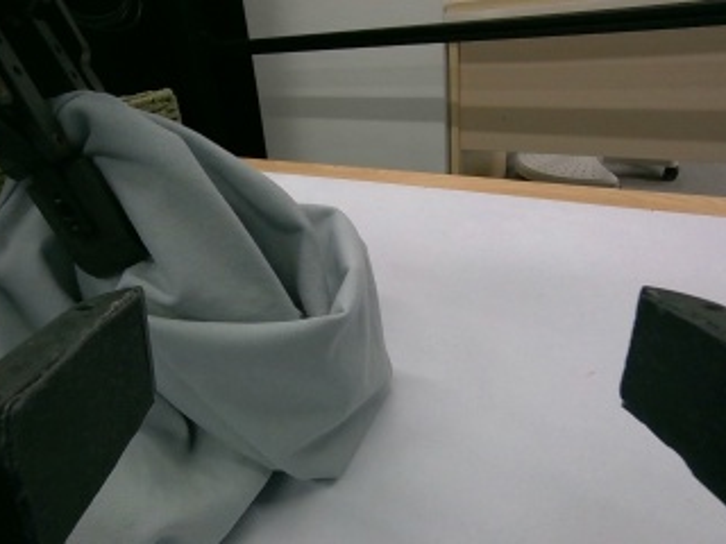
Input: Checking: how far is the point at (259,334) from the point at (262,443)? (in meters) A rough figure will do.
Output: 0.05 m.
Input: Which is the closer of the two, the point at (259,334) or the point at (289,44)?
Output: The point at (259,334).
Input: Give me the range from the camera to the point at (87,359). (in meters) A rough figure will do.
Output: 0.07 m.
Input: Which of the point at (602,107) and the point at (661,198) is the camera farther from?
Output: The point at (602,107).
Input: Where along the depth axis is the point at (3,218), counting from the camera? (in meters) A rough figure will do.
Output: 0.18 m.
